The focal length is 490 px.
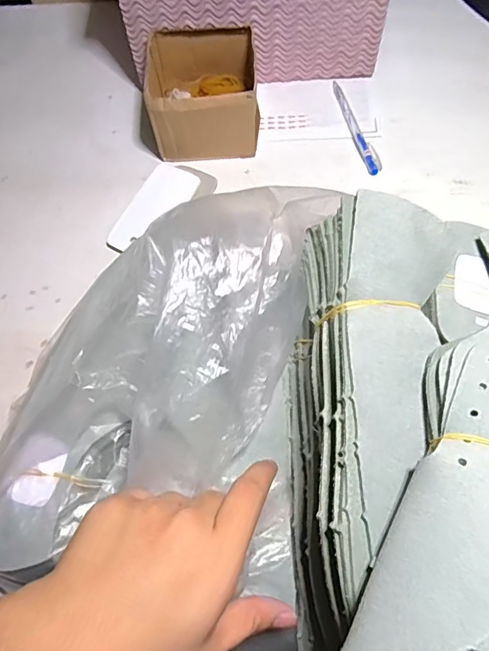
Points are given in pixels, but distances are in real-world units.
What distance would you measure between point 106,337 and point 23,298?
18.4cm

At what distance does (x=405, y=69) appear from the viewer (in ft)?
1.842

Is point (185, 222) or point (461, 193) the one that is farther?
point (461, 193)

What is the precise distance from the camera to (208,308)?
0.941 ft

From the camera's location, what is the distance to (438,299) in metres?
0.308

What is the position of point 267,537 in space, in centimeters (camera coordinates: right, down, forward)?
(1.4, 13.3, 30.5)

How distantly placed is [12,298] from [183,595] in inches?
13.10

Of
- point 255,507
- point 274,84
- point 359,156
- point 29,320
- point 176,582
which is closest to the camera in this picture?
point 176,582

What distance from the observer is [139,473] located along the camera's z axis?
31.2 cm

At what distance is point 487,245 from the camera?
12.82 inches

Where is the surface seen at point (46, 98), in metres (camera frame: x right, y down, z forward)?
(-0.230, -0.263, 0.571)

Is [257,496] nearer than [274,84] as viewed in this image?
Yes

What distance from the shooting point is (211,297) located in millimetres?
287

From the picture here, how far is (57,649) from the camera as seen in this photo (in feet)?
0.670

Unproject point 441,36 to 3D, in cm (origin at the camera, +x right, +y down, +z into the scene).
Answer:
(23.2, -33.9, 58.1)

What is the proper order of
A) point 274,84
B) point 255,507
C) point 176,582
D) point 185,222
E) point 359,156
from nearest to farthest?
point 176,582
point 255,507
point 185,222
point 359,156
point 274,84

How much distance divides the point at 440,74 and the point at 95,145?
1.297 feet

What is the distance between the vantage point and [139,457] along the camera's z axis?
1.023ft

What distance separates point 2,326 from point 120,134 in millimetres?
250

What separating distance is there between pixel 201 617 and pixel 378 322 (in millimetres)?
183

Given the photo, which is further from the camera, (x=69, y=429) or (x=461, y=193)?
(x=461, y=193)

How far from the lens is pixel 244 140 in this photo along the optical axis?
0.493 meters

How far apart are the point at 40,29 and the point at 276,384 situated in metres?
0.574
